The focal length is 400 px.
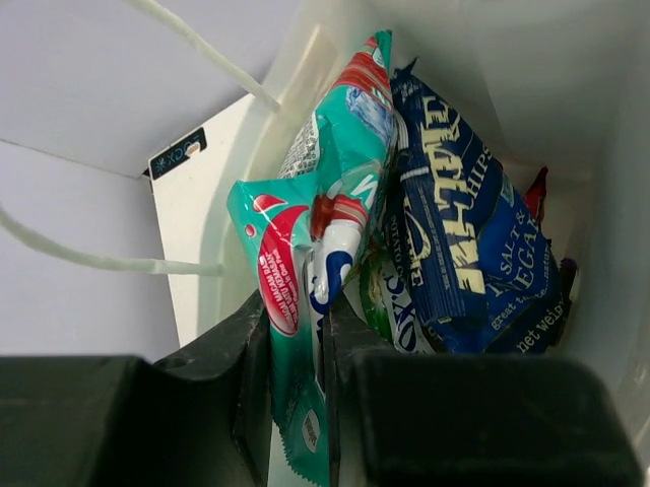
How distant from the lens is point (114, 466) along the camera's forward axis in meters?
0.040

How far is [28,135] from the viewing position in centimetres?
47.5

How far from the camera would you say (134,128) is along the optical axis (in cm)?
52.7

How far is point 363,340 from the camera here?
90 millimetres

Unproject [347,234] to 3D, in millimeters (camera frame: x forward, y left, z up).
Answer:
(118, -9, 4)

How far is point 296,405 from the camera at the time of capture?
118 millimetres

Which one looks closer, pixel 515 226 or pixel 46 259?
pixel 515 226

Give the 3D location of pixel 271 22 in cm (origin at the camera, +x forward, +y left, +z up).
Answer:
(43.3, 5.0, 24.6)

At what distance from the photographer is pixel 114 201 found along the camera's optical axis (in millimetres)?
573

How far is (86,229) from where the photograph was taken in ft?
1.704

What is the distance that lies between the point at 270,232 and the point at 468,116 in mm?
181

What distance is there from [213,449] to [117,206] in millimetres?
584

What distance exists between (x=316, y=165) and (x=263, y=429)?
80 mm

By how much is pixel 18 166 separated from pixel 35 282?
14.6 centimetres

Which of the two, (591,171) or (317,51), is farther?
(591,171)

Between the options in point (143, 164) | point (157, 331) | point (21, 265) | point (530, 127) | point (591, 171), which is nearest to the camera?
point (530, 127)

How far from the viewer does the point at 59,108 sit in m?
0.454

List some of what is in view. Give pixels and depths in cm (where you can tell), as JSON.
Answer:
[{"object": "green-yellow candy bag", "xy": [391, 298]}, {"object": "blue crisp bag", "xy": [457, 224], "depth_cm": 18.0}, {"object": "small teal bag", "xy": [325, 194], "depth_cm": 12.4}]
